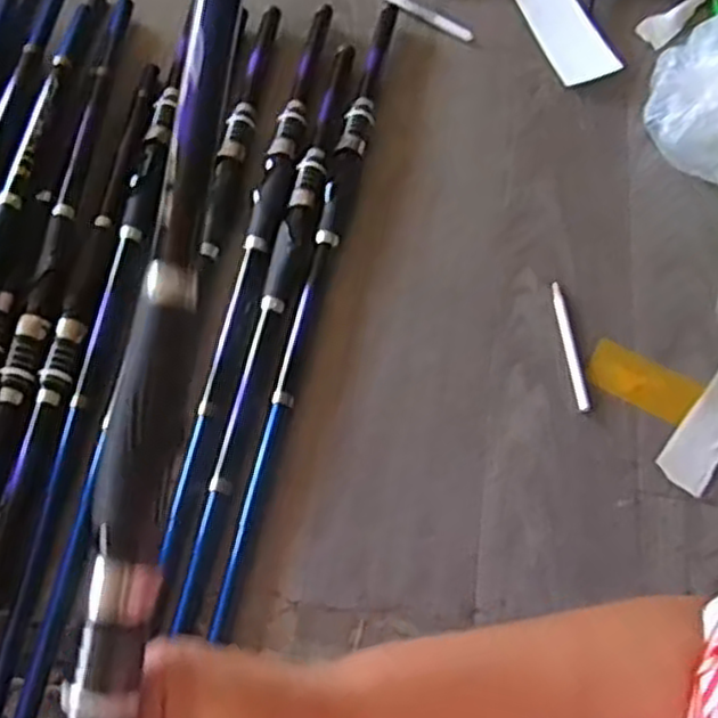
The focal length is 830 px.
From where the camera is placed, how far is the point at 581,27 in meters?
0.941

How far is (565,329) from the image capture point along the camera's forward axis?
29.06 inches

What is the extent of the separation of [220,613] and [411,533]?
0.152 metres

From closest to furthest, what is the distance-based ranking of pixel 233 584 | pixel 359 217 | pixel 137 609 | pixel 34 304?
pixel 137 609, pixel 233 584, pixel 34 304, pixel 359 217

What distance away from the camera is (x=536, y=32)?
0.951 meters

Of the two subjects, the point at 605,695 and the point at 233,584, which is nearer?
the point at 605,695

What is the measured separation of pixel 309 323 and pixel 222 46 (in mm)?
372

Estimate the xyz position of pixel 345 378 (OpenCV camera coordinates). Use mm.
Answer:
(-14, 16, 687)

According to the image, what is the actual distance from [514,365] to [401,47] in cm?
39.9

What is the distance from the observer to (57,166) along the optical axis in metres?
0.722

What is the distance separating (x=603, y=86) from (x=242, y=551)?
2.061 feet

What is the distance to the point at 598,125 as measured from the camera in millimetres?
892

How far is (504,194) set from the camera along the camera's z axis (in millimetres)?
812

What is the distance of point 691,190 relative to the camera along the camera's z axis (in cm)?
84.9

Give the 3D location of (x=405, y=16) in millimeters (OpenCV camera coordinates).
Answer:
(48, -383, 933)

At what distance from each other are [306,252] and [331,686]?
17.76 inches

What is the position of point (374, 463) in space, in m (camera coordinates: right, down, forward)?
(0.009, 0.081, 0.652)

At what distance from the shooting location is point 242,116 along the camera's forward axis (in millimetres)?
802

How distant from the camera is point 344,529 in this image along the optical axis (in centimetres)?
62.0

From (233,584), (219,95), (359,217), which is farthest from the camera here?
(359,217)

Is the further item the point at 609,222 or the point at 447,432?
the point at 609,222

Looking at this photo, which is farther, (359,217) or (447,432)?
(359,217)

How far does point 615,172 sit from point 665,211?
0.066m
